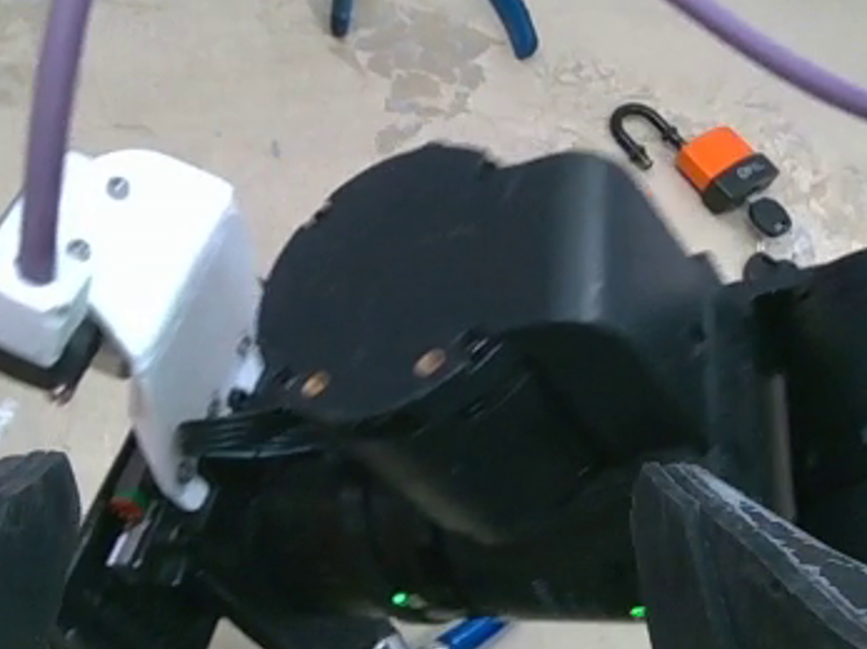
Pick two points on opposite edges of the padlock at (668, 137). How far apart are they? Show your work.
Actual size ≈ 9.1 cm
Edges: (618, 107), (757, 191)
Size in the image = sqrt((757 - 618)^2 + (191 - 107)^2) = 162 px
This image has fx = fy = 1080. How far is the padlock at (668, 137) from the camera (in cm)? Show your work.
Distance = focal length * actual size / size in the image = 1080 * 9.1 / 162 = 60.7 cm
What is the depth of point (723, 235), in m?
0.592
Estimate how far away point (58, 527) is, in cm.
14.2
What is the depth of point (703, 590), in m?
0.118
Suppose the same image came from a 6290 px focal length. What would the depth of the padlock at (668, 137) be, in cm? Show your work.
Distance = focal length * actual size / size in the image = 6290 * 9.1 / 162 = 353.3 cm
